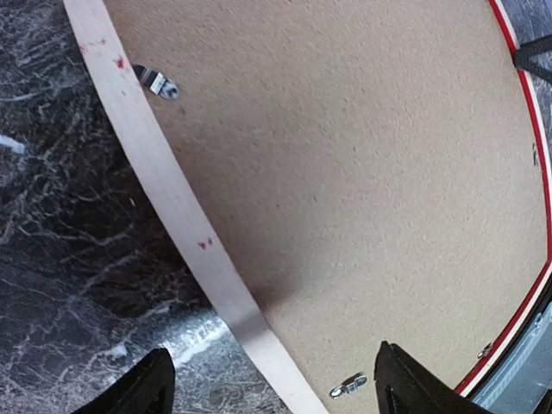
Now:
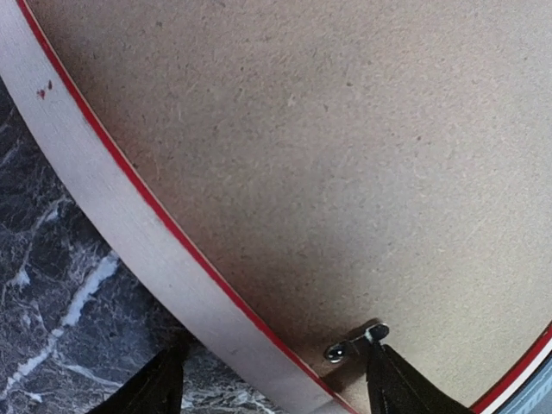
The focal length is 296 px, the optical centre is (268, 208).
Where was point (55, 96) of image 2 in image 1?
[212, 247]
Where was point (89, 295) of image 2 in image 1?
[181, 363]
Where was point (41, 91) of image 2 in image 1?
[200, 241]
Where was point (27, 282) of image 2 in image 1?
[123, 354]
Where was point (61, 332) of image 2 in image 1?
hidden
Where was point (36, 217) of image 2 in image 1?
[147, 309]
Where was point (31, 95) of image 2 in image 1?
[191, 241]
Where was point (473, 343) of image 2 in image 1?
hidden
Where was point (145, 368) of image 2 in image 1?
on the gripper
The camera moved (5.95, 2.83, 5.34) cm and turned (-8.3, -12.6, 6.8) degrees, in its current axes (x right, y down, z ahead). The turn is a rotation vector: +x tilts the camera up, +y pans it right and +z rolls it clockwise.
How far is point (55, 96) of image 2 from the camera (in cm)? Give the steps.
Same point in image 1: (212, 247)
Lens distortion: too large to triangulate
Estimated depth ≈ 5.9 cm
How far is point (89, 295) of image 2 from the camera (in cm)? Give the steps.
Same point in image 1: (181, 363)
Lens distortion: too large to triangulate
Estimated depth ≈ 9.0 cm
